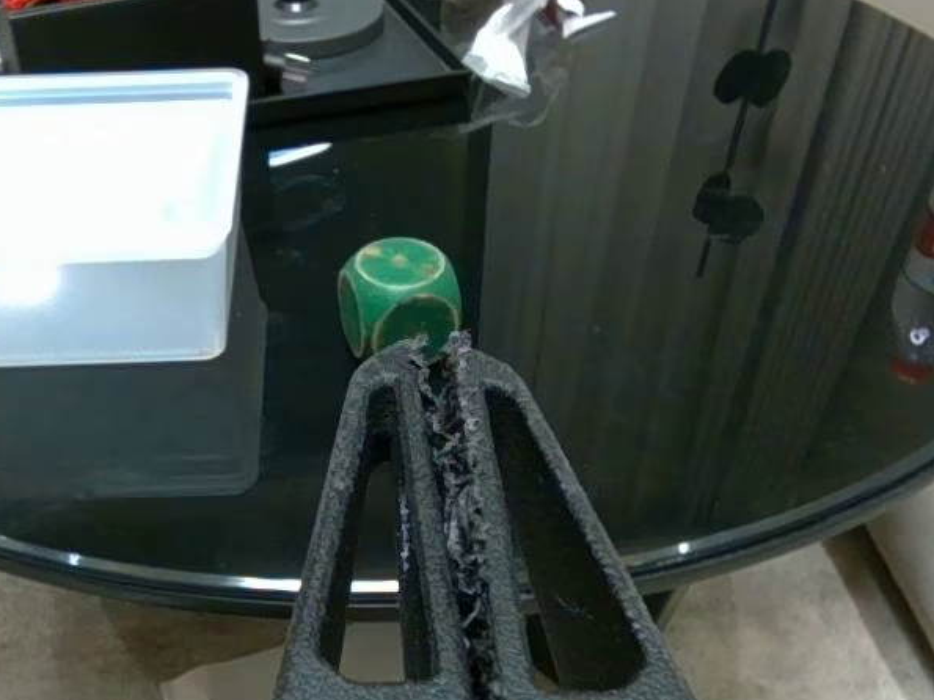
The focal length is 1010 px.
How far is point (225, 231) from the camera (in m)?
0.447
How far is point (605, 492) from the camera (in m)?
0.444
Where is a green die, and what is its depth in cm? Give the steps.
Pixel: (399, 278)
Edges: (338, 298), (460, 295)
Span in pixels = sqrt((460 - 338)^2 + (298 - 295)^2) = 122 px
Physical span ≈ 5.9 cm
Distance from the camera = focal length * physical span / span in pixels = 1010 * 5.9 / 122 = 48.8 cm
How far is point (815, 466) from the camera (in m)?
0.454
